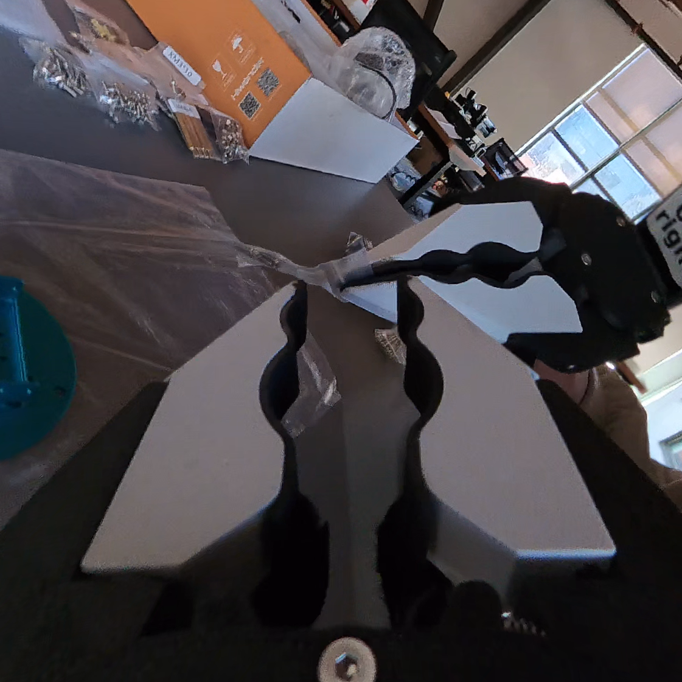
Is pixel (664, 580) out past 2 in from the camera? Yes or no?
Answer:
Yes
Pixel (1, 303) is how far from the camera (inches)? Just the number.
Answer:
7.0
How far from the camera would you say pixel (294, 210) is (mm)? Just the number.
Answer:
432
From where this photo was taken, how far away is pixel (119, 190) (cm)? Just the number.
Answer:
26.8
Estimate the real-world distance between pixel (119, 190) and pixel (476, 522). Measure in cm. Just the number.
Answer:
26.6
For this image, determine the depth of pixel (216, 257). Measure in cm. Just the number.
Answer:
29.7
